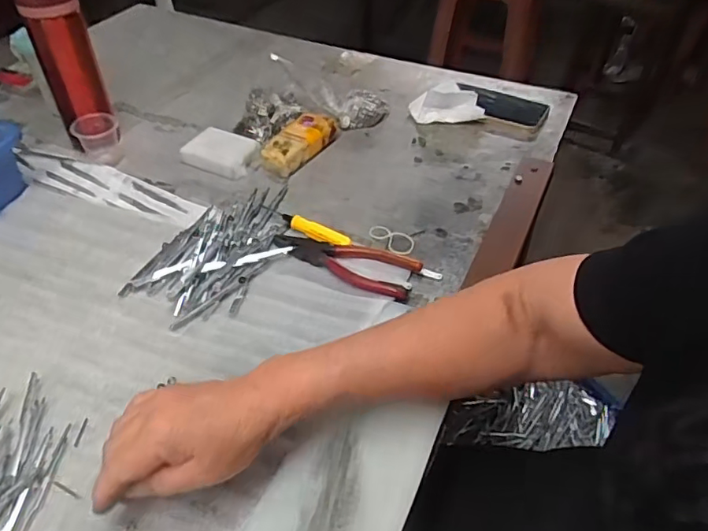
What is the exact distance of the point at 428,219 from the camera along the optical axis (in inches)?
23.05

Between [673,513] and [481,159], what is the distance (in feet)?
1.60

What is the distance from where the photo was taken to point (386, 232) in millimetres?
566

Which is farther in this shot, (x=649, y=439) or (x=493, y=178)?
(x=493, y=178)

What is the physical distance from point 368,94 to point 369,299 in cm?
33.7

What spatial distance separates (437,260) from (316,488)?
251 millimetres

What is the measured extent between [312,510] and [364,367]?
0.337ft

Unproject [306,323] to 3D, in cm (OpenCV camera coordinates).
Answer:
(-4.1, 5.1, 48.3)

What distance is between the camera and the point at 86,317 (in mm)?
495

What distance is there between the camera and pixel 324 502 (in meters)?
0.37

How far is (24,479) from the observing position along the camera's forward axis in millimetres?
384

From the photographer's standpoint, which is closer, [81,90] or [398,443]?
[398,443]

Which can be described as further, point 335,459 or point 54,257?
point 54,257

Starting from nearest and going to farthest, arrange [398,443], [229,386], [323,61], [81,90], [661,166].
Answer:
[229,386] → [398,443] → [81,90] → [323,61] → [661,166]

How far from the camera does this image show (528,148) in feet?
2.19

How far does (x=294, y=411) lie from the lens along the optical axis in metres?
0.35

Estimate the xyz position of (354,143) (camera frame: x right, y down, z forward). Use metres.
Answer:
(0.000, -0.152, 0.689)

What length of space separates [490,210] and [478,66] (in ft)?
4.90

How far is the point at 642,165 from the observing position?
5.139 ft

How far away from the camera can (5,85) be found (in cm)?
77.4

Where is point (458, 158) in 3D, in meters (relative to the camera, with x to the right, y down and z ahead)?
(0.126, -0.129, 0.663)

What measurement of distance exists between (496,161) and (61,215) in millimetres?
493

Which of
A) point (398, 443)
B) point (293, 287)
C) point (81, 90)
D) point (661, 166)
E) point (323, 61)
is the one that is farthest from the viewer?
point (661, 166)
